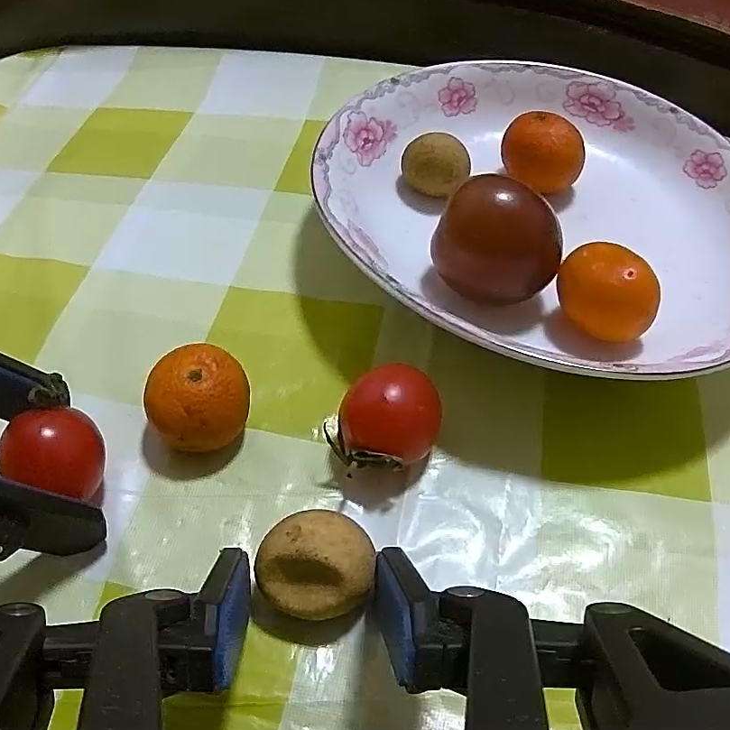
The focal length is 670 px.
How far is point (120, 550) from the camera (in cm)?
17.5
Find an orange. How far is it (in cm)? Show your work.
Position in the image: (197, 388)
Edges: (197, 343), (197, 451)
Size in pixels = 451 - 343 = 108 px
Real size: about 3.0 cm
Distance from the camera = focal length * real size / size in pixels = 670 * 3.0 / 108 = 18.6 cm
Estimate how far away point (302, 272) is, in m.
0.24
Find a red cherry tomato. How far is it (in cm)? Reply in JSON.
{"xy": [51, 449], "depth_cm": 16.5}
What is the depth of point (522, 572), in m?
0.17
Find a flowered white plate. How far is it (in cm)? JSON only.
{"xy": [663, 189], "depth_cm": 24.7}
